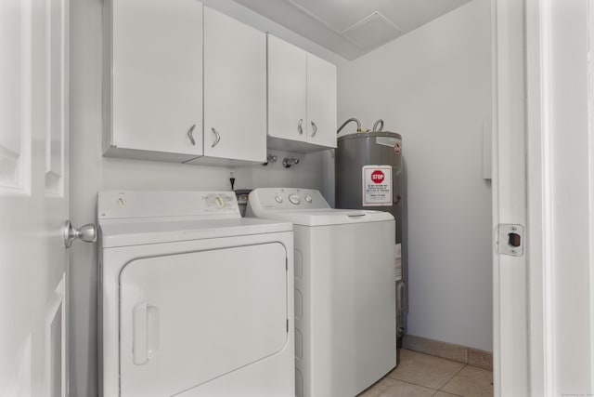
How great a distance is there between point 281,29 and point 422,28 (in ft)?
3.53

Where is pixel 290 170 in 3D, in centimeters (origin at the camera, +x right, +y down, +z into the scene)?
(-5, -22, 262)

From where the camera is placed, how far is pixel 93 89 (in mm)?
1677

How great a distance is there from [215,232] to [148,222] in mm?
459

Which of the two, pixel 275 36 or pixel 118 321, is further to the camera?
pixel 275 36

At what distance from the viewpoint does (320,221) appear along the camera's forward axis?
1669 mm

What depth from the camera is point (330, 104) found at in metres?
2.37

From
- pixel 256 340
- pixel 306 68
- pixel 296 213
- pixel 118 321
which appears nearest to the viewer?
pixel 118 321

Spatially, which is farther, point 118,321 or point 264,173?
point 264,173

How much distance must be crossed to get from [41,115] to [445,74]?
2.53 metres

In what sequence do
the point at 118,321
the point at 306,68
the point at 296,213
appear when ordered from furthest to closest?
the point at 306,68
the point at 296,213
the point at 118,321

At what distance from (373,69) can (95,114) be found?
2139mm

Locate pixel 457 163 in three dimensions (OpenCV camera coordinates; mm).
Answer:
(1145, -252, 2340)

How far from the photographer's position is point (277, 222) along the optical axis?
1599 mm

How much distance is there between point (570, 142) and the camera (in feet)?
1.62

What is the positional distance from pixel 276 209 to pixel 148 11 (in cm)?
123

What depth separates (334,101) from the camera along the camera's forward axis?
240 centimetres

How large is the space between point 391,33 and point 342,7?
52cm

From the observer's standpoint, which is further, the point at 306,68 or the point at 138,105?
the point at 306,68

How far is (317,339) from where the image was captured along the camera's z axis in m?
1.65

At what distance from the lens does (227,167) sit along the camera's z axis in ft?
7.17

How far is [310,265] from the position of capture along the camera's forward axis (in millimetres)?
1638

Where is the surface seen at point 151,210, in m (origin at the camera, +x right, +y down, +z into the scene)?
(-0.75, 0.06, 1.70)
